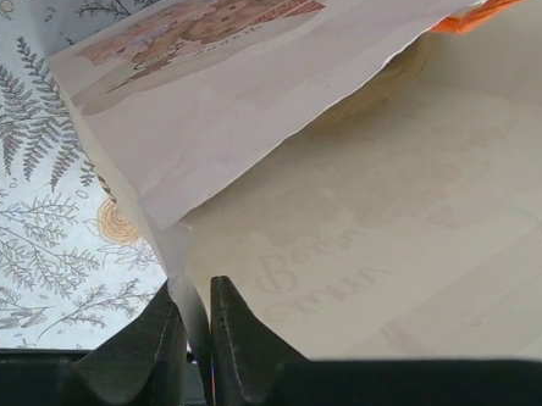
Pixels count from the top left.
- Which sits further from the lens, the spot at pixel [66, 201] or the spot at pixel [242, 376]?
- The spot at pixel [66, 201]
- Camera distance of the spot at pixel [514, 93]?
- 291 mm
- distance camera the spot at pixel [481, 66]
- 300 mm
- what is distance between the spot at pixel [97, 7] and the spot at pixel [40, 198]
- 132 mm
- Depth of the spot at pixel [101, 243] from the viewer?
- 377 mm
- Estimate the camera's range to the spot at pixel [40, 198].
- 347 mm
